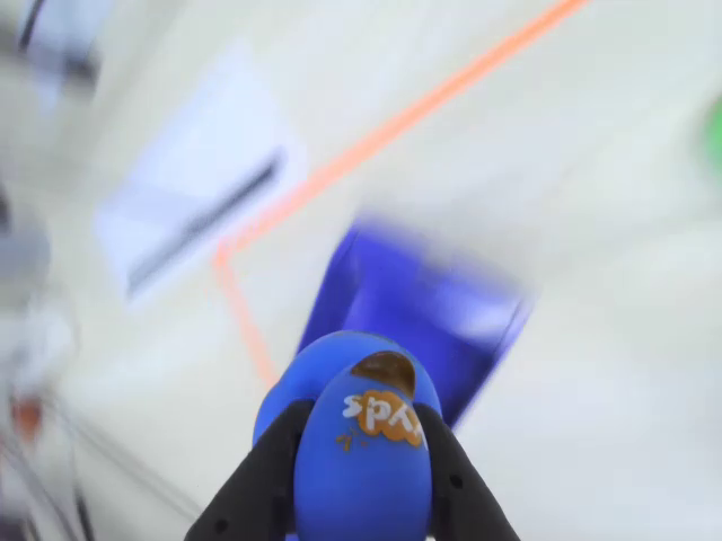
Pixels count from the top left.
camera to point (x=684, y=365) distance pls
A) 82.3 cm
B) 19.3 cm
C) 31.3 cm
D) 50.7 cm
B
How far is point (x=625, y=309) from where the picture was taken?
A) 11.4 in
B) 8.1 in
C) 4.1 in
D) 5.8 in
B
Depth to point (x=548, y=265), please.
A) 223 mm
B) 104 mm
A
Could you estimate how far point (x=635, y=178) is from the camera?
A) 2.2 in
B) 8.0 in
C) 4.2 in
B
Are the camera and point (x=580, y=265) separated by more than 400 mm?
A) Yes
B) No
B
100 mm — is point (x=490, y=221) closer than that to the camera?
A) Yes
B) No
B
